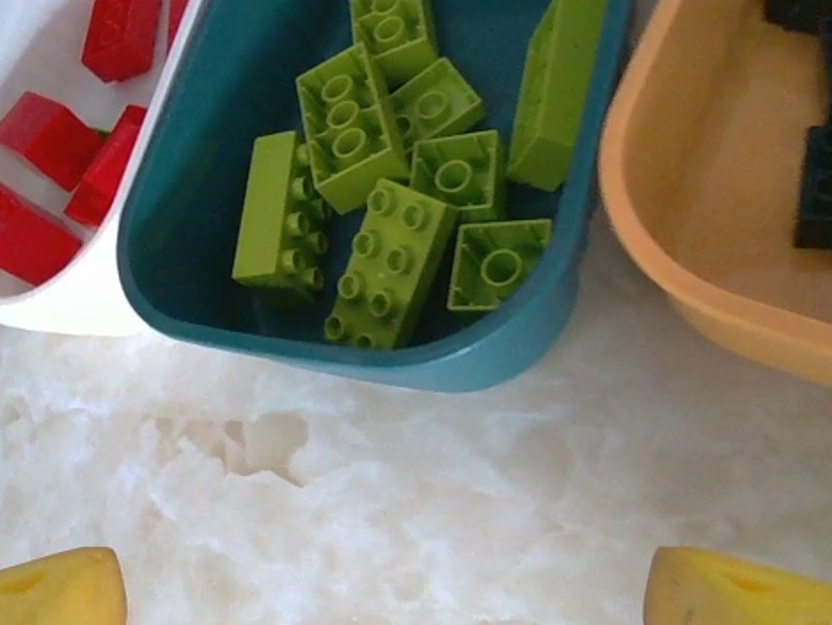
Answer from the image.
If the end effector travels 300 mm straight along where it's pointed, does it stop short of the orange tub located at <703, 244>? Answer yes or no. -> no
How far left or right should I steer the arm to line up with the teal tub located at <524, 354>? A rough figure will do. -> right 43 mm
What's the lateral misalignment of the orange tub located at <703, 244> relative to the jaws? A rough figure will do. -> right 103 mm
Robot, how far forward along the gripper's axis is the teal tub located at <524, 354> from your fingertips? A rough figure will do. -> 118 mm
